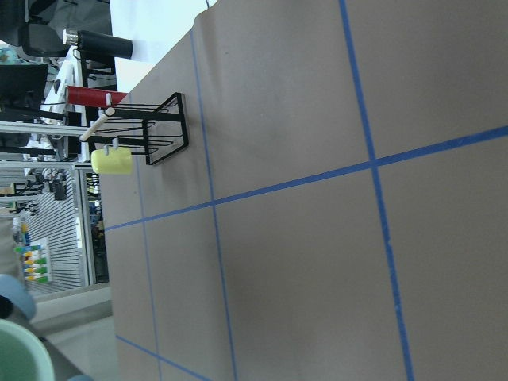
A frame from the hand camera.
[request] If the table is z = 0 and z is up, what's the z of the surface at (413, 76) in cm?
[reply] Its height is 0.0 cm.
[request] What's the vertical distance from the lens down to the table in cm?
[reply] The camera is at 41.8 cm.
